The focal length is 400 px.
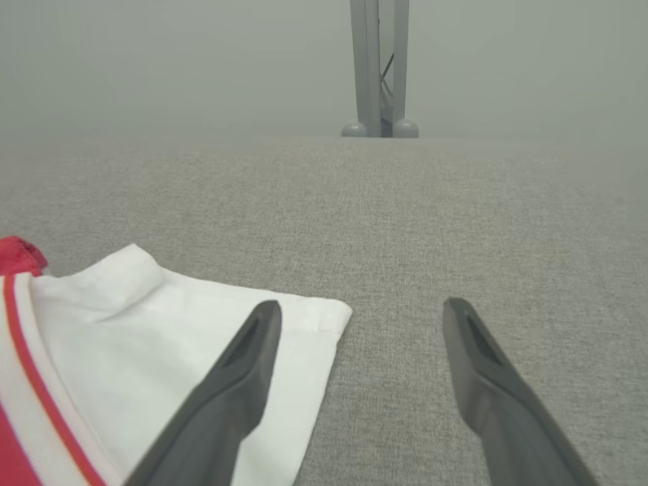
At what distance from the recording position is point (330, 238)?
0.747 feet

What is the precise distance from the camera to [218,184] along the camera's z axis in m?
0.28

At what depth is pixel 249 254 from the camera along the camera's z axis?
223 millimetres

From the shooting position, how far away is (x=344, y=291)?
196 millimetres

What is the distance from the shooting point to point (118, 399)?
143 millimetres

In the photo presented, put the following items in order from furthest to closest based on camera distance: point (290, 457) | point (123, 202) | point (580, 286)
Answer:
1. point (123, 202)
2. point (580, 286)
3. point (290, 457)

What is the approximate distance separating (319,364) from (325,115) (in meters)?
0.51

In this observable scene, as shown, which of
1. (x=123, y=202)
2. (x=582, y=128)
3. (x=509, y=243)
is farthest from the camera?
(x=582, y=128)

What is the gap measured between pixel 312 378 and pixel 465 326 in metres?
0.08

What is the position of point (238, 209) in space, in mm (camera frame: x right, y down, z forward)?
(-53, -21, 257)

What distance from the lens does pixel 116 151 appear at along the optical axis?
0.34 metres

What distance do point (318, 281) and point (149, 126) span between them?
57.5cm

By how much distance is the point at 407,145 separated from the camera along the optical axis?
320 mm

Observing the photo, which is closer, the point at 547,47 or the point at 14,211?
the point at 14,211

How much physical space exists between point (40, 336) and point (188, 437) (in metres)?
0.11

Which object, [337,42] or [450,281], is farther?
[337,42]

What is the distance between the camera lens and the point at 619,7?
0.45 metres

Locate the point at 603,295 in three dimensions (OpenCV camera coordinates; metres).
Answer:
(0.132, 0.025, 0.180)

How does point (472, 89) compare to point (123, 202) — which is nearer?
point (123, 202)

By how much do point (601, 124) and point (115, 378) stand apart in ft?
2.15

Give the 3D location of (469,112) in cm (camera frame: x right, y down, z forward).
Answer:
(21.4, -19.2, 57.7)

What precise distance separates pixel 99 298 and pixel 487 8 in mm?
530

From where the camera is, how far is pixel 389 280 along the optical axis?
0.20 metres
